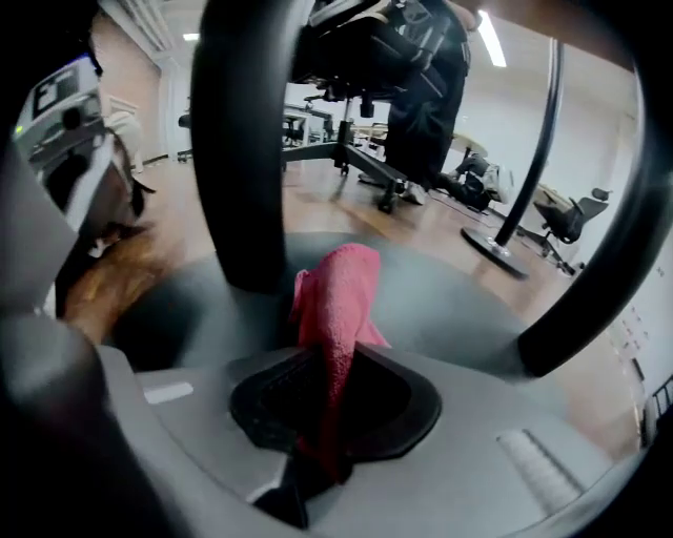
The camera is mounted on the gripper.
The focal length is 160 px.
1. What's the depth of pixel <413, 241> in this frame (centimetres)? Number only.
32.5
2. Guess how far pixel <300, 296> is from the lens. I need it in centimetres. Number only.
13.4
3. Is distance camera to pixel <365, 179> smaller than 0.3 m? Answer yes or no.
no
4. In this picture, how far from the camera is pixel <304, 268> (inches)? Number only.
7.5
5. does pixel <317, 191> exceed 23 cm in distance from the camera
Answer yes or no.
yes
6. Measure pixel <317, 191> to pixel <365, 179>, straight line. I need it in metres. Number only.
0.460
